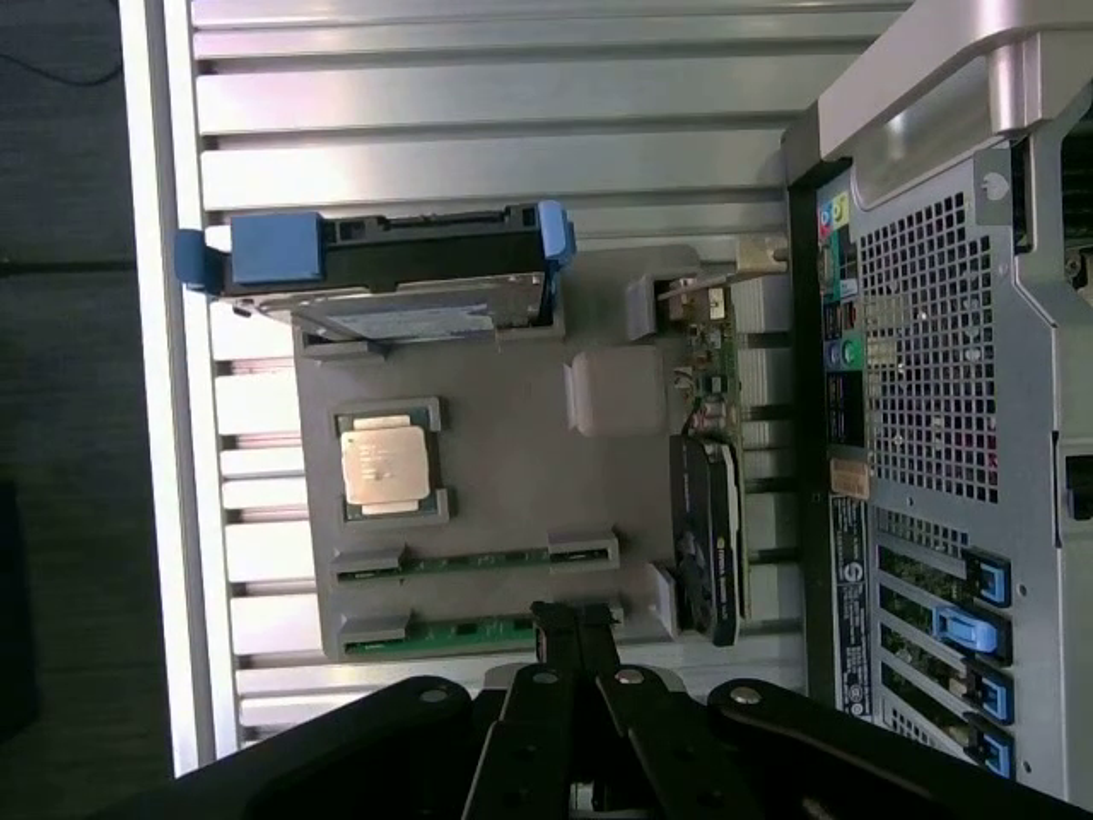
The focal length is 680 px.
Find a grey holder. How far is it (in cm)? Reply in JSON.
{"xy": [513, 468], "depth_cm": 35.7}
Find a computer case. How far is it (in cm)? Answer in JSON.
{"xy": [933, 257], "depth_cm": 25.9}
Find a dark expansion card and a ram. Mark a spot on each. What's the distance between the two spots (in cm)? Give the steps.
Dark expansion card: pixel (709, 530), depth ~ 28.8 cm
Ram: pixel (475, 562), depth ~ 34.2 cm
Offset in the image plane ~ 10.9 cm
Depth offset = 34.2 - 28.8 = 5.4 cm
Total distance = sqrt(offset in the image plane**2 + depth offset**2) = sqrt(10.9**2 + 5.4**2) = 12.2 cm
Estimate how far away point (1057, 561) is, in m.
0.20
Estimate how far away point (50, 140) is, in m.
1.19
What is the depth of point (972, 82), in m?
0.23
